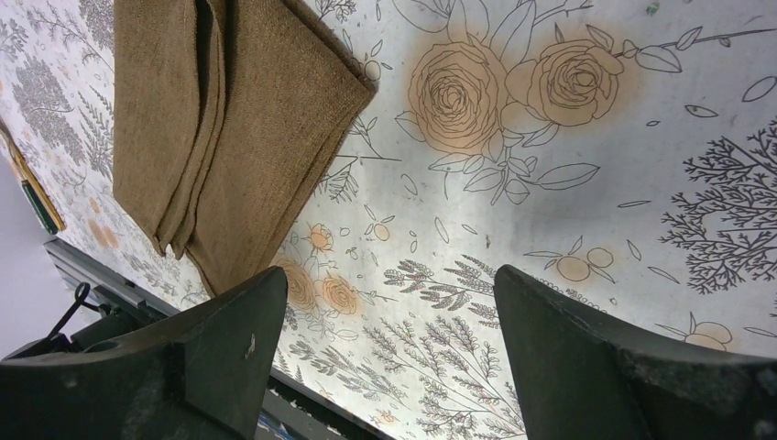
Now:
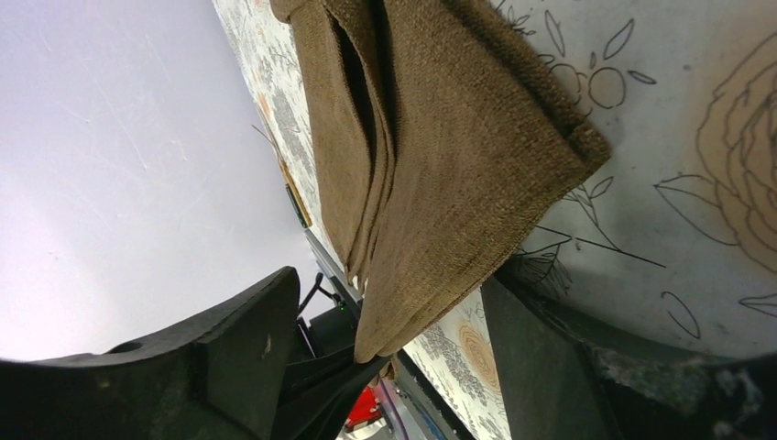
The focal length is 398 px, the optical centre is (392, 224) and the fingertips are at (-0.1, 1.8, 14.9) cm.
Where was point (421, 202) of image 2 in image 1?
[269, 136]
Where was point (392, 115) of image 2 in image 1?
[228, 78]
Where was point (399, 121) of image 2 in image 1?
[232, 84]
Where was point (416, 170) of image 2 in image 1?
[255, 118]
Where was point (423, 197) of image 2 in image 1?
[270, 132]
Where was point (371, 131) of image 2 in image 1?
[204, 92]
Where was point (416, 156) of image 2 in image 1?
[252, 108]
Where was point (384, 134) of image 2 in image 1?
[218, 93]
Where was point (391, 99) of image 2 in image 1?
[230, 65]
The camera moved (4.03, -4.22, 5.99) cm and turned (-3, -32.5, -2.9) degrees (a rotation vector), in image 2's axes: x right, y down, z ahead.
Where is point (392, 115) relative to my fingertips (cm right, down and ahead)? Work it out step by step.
Match in image 1: (228, 78)
Lens distortion: small
Without the rotation = (228, 78) rotated by (3, 32.5, 2.9) degrees = (470, 60)
Parallax in x = 470 − 392 = 78 px
Pixels from centre = 470 − 392 = 78 px
Depth = (focal length × move right − pixels from centre × move ahead) / parallax = (398 × 4.03 − 78 × 5.99) / 78 = (1603.94 − 467.22) / 78 = 1136.72 / 78 = 14.6 cm
Right of the camera = (x − centre x) × depth / focal length = (392 − 392) × 14.6 / 398 = 0.0 cm
Down from the camera = (y − centre y) × depth / focal length = (115 − 224) × 14.6 / 398 = -4.0 cm
Offset = (right, down, depth) − fingertips = (0.0, -4.0, 14.6) − (-0.1, 1.8, 14.9) = (0.1, -5.8, -0.3) cm
Between the fingers? no
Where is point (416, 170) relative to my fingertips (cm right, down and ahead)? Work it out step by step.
Match in image 1: (255, 118)
Lens distortion: small
Without the rotation = (255, 118) rotated by (3, 32.5, 2.9) degrees = (493, 97)
Parallax in x = 493 − 416 = 77 px
Pixels from centre = 493 − 392 = 101 px
Depth = (focal length × move right − pixels from centre × move ahead) / parallax = (398 × 4.03 − 101 × 5.99) / 77 = (1603.94 − 604.99) / 77 = 998.95 / 77 = 13.0 cm
Right of the camera = (x − centre x) × depth / focal length = (416 − 392) × 13.0 / 398 = 0.8 cm
Down from the camera = (y − centre y) × depth / focal length = (170 − 224) × 13.0 / 398 = -1.8 cm
Offset = (right, down, depth) − fingertips = (0.8, -1.8, 13.0) − (-0.1, 1.8, 14.9) = (0.9, -3.6, -1.9) cm
Between the fingers? no
